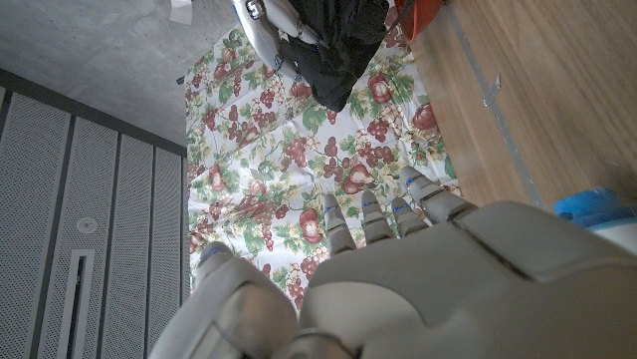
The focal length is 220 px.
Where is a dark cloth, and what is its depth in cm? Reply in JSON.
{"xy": [345, 20], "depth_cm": 34.3}
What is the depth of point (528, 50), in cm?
20.0
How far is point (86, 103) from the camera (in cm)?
118.0
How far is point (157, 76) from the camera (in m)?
1.110
